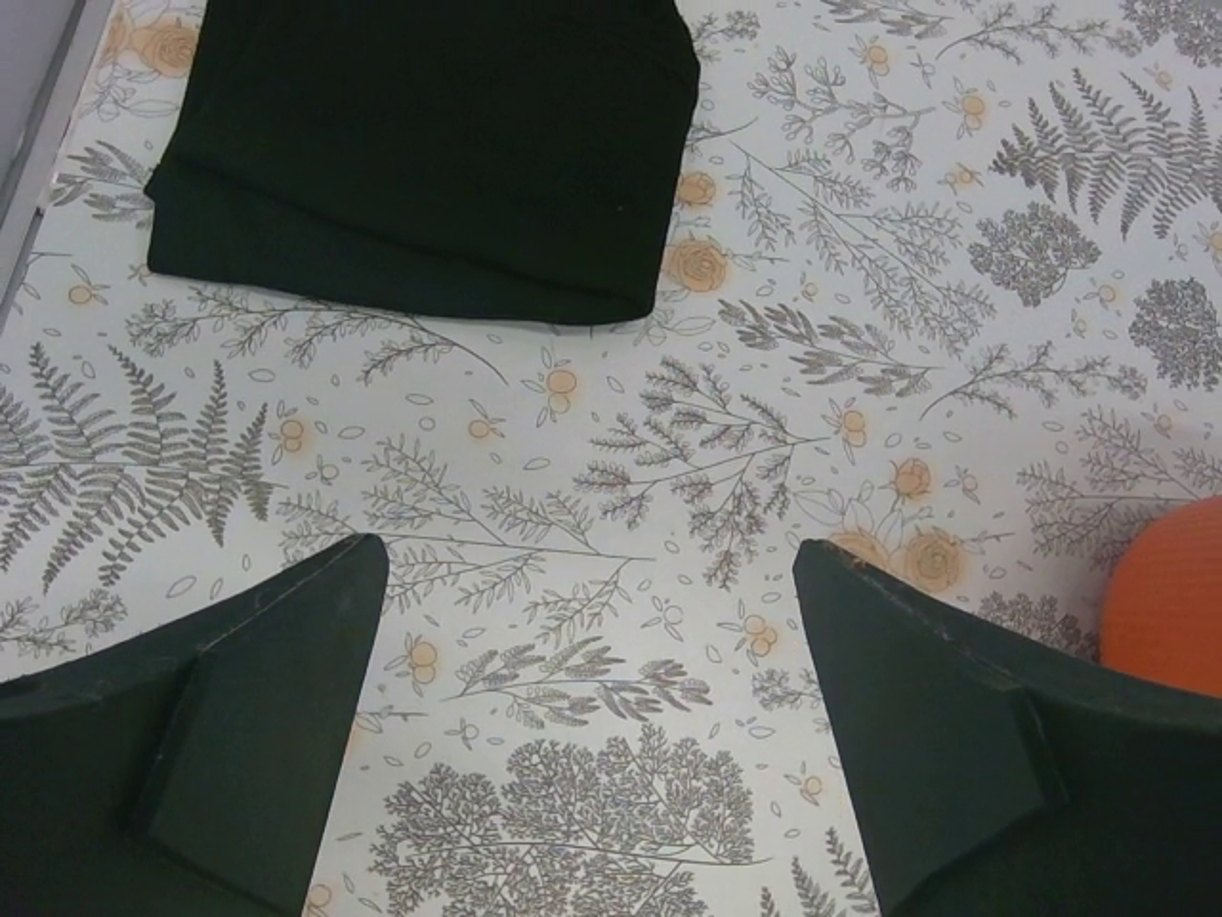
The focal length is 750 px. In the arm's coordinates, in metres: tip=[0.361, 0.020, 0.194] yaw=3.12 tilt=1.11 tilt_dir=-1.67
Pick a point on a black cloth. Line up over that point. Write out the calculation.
Black cloth: at (455, 157)
Where the gripper would land: (527, 599)
Offset right in the image ≈ -0.040 m
Offset up in the image ≈ 0.190 m
Image right, in the arm's axes = (cos(yaw), sin(yaw)) = (cos(3.12), sin(3.12)) = (-1.000, 0.022)
Image up, in the arm's axes = (-sin(yaw), cos(yaw)) = (-0.022, -1.000)
Move = offset right × image right + offset up × image up = -0.040 × (-1.000, 0.022) + 0.190 × (-0.022, -1.000) = (0.036, -0.191) m
New position = tip + move = (0.361, 0.020) + (0.036, -0.191) = (0.397, -0.171) m
Distance to move = √(0.036² + (-0.191)²) = 0.194 m
Lined up before the move (within 0.02 m)? 0.194 ≥ 0.02, so no
